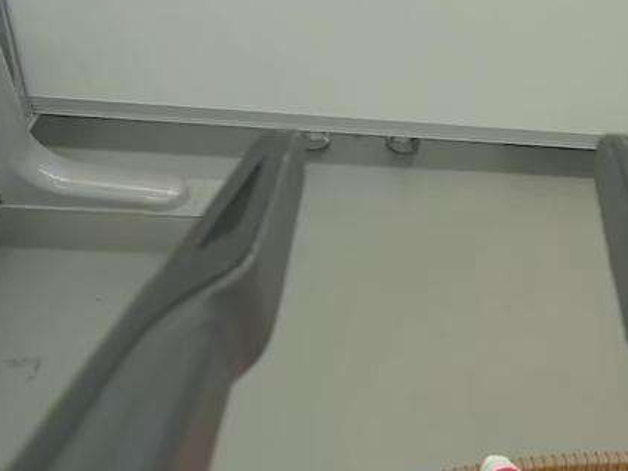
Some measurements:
the point at <390, 28> observed depth:
66.7 centimeters.
camera-to-point at <394, 12> distance:
65.3 centimeters.
the point at <332, 79>-the point at <299, 409> closer to camera:
The point at <299, 409>.
the point at <317, 282> z-depth:
70.3 centimeters.
camera depth of the point at <65, 73>:
72.0 centimeters.
distance from the point at <145, 365> to the point at <317, 282>:
62.8 centimeters.
the point at <145, 365> distance to camera:
7.6 centimeters.
d(the point at <299, 409>, the point at <332, 79>):
31.1 centimeters.
